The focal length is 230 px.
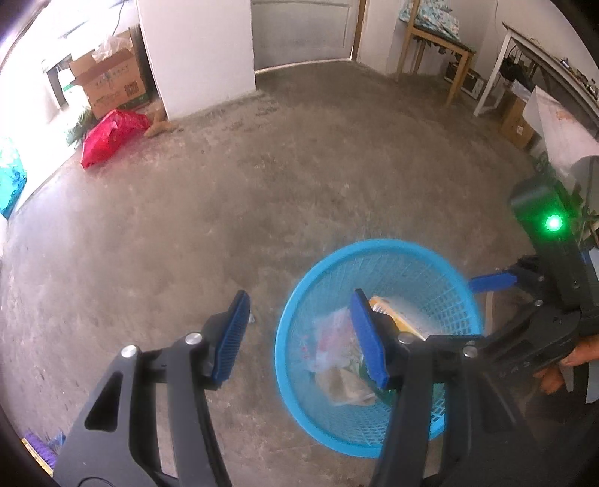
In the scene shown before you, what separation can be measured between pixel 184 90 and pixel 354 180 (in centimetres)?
72.7

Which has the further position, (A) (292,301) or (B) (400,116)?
(B) (400,116)

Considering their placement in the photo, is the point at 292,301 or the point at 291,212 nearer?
the point at 292,301

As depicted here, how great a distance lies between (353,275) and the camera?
30.9 cm

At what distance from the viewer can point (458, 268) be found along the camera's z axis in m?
0.484

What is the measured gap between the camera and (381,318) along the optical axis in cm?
9.3

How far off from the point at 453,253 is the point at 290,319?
495mm

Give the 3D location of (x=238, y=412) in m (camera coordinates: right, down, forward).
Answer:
(-0.113, 0.312, 0.324)

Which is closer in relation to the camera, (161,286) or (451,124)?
(161,286)

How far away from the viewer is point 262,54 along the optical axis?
89.7 cm

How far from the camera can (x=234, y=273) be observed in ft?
1.491

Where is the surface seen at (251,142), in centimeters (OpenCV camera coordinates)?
(-14.9, -30.1, 65.2)

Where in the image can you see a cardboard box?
(112, 84)

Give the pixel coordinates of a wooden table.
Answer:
(529, 47)

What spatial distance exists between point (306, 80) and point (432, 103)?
0.691 meters

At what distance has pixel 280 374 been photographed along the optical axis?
0.643 feet

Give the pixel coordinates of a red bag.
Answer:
(112,135)

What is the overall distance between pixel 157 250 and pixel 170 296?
0.122 metres

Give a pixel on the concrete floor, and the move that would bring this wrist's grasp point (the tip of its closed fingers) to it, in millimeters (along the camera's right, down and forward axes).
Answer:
[261, 195], offset (-94, -146, 422)

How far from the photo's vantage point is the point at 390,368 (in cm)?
6.6

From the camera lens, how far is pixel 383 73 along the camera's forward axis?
1106 millimetres
